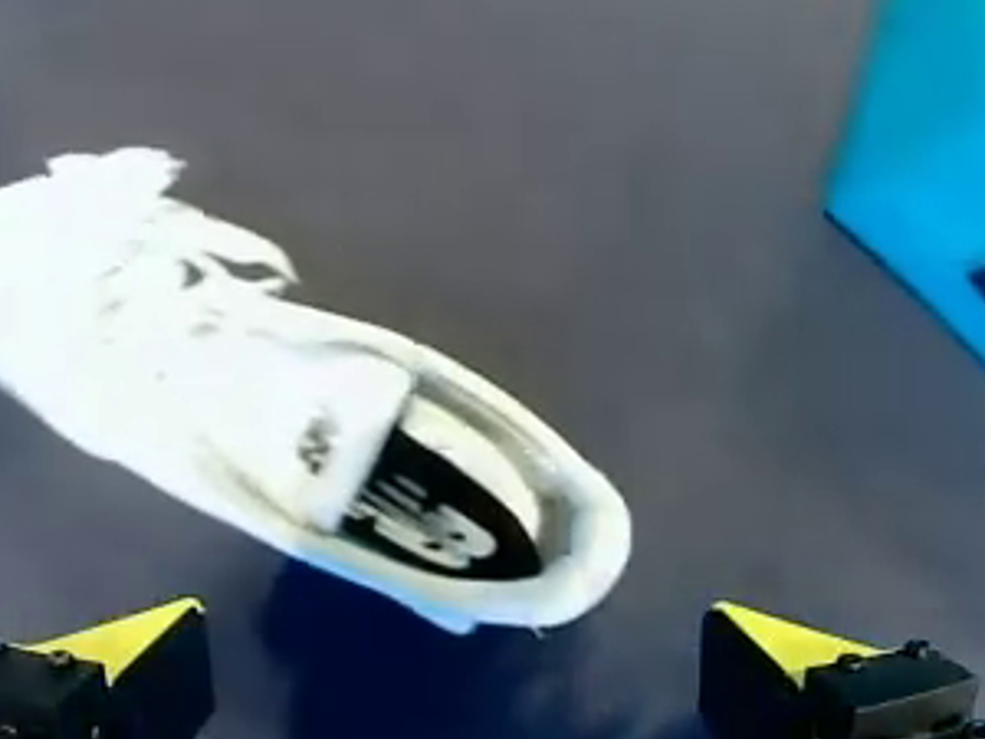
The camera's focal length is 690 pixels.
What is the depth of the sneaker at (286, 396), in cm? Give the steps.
Physical size ~ 7.5 cm
Edge pixels: (205, 511), (344, 315)
Apparent size = sqrt((344 - 205)**2 + (511 - 315)**2) = 240 px
Depth = focal length * physical size / apparent size = 690 * 7.5 / 240 = 21.6 cm
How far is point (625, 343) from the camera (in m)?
0.32
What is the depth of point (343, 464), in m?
0.20
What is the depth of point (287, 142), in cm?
30.6
